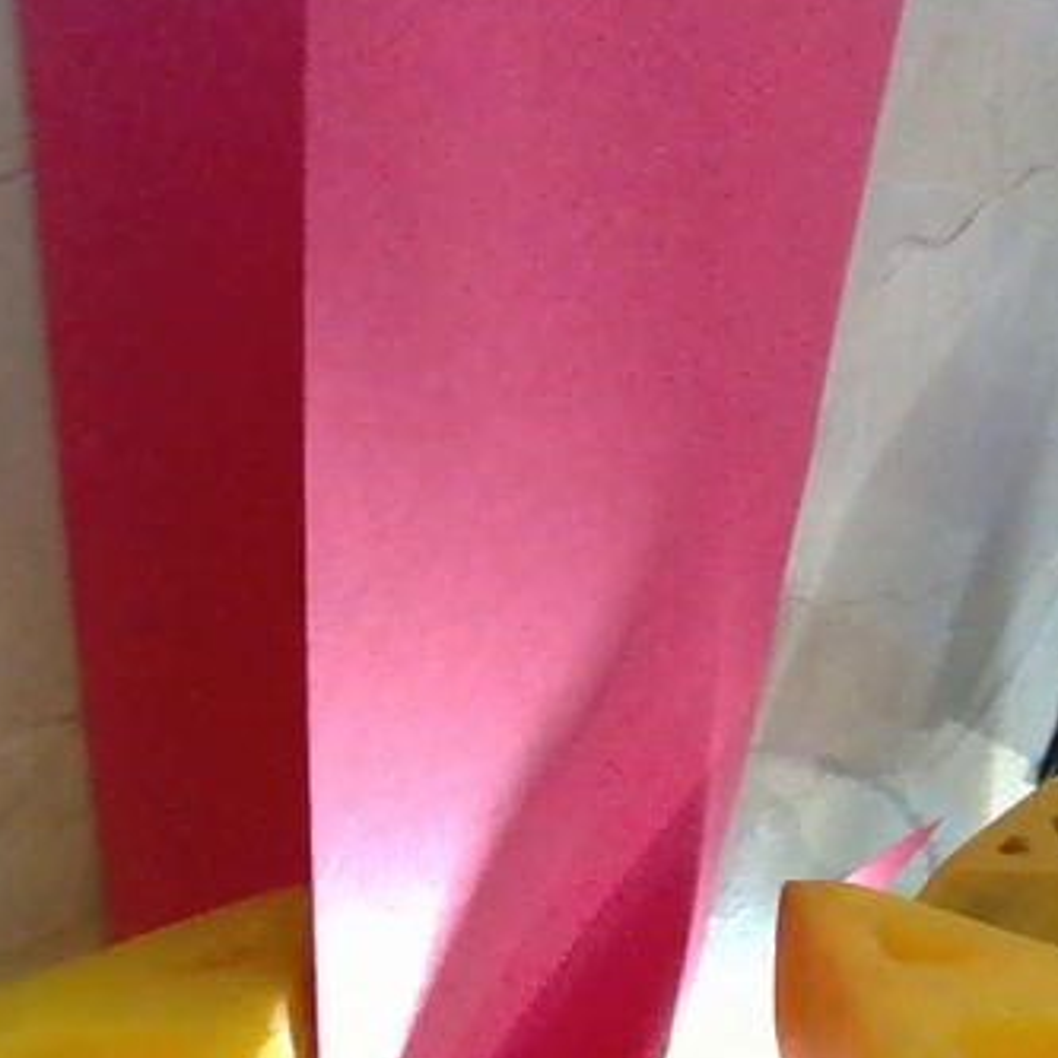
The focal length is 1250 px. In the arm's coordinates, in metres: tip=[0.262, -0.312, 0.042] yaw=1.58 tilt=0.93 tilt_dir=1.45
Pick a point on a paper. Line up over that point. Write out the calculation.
Paper: at (541, 138)
Where the gripper would land: (484, 899)
Offset right in the picture ~ 0.011 m
Offset up in the picture ~ 0.057 m
Picture right, in the arm's axes = (cos(yaw), sin(yaw)) = (cos(1.58), sin(1.58)) = (-0.009, 1.000)
Picture up, in the arm's axes = (-sin(yaw), cos(yaw)) = (-1.000, -0.009)
Move = offset right * picture right + offset up * picture up = 0.011 * (-0.009, 1.000) + 0.057 * (-1.000, -0.009) = (-0.057, 0.010) m
Goal = tip + move = (0.262, -0.312) + (-0.057, 0.010) = (0.205, -0.302) m
Distance to move = sqrt((-0.057)**2 + 0.010**2) = 0.058 m
Lined up before the move (within 0.02 m)? 0.058 >= 0.02, so no
